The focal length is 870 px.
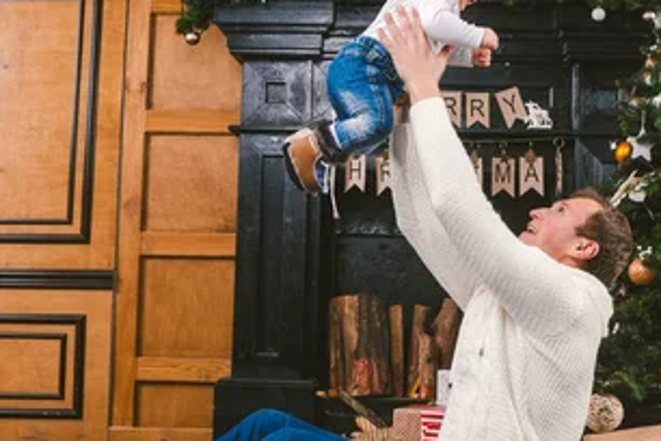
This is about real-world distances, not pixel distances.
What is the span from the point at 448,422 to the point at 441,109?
63 cm

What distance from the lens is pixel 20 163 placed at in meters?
4.40

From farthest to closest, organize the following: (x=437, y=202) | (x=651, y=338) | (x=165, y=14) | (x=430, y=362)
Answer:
(x=165, y=14) → (x=430, y=362) → (x=651, y=338) → (x=437, y=202)

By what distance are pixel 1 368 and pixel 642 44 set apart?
10.8 ft

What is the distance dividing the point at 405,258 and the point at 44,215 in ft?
5.75

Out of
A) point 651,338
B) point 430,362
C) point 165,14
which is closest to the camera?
point 651,338

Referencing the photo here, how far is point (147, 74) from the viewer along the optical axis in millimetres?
4330

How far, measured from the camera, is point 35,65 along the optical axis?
14.6 feet

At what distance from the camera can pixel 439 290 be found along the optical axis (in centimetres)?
399

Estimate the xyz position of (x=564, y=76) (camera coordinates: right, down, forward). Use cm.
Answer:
(105, -65, 379)

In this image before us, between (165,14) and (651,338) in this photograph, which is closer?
(651,338)

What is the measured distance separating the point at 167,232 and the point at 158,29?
101cm

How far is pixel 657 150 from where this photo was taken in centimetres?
283

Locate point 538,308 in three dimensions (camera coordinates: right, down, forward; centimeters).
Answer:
(39, 16, 160)

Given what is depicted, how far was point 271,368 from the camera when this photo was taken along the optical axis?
3.81 meters

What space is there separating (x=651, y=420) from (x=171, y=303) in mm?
2324

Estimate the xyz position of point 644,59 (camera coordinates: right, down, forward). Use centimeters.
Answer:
(138, -71, 366)

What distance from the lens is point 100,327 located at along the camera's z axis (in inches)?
167

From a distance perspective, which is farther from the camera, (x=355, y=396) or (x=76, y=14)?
(x=76, y=14)

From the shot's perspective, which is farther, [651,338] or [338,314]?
[338,314]

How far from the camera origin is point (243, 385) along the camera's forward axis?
3.77 m

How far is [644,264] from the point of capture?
8.80 feet

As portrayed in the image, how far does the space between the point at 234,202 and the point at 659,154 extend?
2102 millimetres
